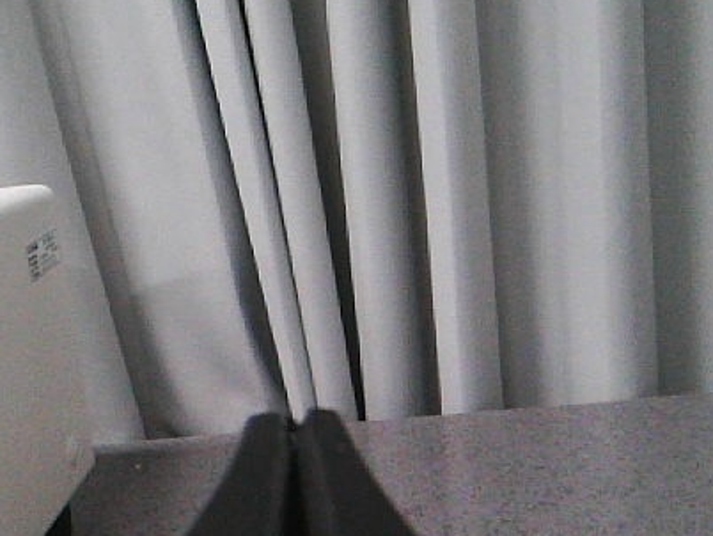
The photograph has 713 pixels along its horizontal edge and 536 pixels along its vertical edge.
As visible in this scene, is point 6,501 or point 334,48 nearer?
point 6,501

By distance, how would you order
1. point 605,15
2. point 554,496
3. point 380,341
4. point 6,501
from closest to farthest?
point 6,501
point 554,496
point 605,15
point 380,341

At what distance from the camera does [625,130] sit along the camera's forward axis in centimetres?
58.5

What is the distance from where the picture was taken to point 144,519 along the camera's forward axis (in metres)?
0.540

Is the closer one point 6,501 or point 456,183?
point 6,501

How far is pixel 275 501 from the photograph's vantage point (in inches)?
3.49

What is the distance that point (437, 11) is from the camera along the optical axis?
22.25 inches

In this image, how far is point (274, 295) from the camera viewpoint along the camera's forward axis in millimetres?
610

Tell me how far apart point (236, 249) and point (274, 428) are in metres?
0.512

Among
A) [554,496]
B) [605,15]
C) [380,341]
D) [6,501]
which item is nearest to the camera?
[6,501]

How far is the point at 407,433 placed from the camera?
634 millimetres

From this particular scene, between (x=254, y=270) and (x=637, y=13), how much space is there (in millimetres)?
309

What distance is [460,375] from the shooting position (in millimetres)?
628

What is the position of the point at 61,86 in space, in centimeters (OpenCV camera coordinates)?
(-19.8, -12.2, 56.9)

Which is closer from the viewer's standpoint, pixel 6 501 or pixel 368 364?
pixel 6 501

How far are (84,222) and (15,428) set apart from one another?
0.204m

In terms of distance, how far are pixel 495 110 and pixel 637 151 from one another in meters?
0.097

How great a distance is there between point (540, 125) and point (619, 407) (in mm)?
212

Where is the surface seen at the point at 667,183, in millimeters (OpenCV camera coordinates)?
(221, -60, 634)

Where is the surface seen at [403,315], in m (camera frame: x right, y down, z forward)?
(0.033, 0.033, 0.619)

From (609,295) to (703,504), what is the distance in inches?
6.38

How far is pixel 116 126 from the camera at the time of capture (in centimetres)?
56.9

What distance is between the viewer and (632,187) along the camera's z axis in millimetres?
594
